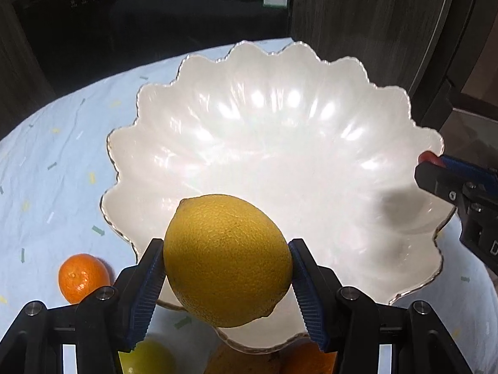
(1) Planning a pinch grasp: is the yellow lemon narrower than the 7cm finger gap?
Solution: Yes.
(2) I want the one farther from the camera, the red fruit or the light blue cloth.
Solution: light blue cloth
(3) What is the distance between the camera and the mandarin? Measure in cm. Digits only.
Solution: 16.4
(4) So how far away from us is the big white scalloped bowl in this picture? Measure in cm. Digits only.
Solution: 25.8
